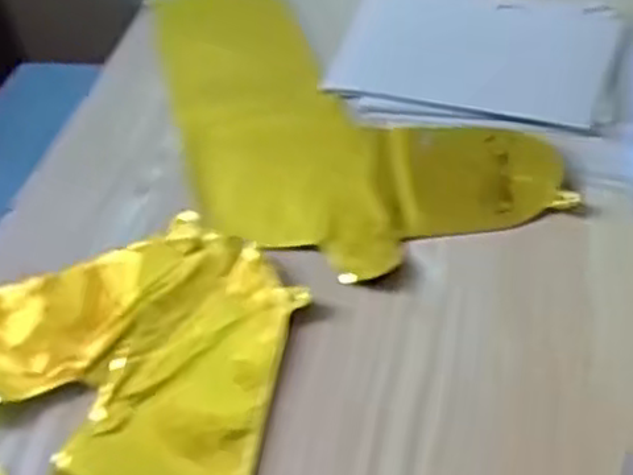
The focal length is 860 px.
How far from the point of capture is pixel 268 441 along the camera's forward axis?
1.511ft

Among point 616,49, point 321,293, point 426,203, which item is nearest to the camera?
point 321,293

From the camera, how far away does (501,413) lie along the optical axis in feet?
1.483

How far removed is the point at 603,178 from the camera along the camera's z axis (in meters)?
0.578

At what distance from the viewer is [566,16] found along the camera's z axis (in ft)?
2.383

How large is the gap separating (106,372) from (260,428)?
10.0cm

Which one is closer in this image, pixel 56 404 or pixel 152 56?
pixel 56 404

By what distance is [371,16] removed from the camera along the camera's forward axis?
0.755 m

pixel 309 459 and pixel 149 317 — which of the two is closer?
pixel 309 459

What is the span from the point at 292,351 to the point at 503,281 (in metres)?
0.135

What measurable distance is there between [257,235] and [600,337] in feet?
0.756

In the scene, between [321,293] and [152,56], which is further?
[152,56]

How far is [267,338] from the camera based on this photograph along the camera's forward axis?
1.673 feet

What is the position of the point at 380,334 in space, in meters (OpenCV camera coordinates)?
(0.038, 0.057, 0.502)

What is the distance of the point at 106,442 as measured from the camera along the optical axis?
0.466m

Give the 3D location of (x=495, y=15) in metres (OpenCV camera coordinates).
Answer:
(0.156, -0.194, 0.737)

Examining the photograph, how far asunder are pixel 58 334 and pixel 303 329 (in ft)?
0.490

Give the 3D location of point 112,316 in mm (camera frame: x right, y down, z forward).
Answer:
(-123, 48, 533)

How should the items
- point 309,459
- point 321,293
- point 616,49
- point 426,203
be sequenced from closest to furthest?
point 309,459
point 321,293
point 426,203
point 616,49

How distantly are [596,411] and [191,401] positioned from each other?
0.725ft

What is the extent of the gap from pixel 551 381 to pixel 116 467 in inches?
9.25

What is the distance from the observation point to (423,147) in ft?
2.064

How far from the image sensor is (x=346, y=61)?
718mm
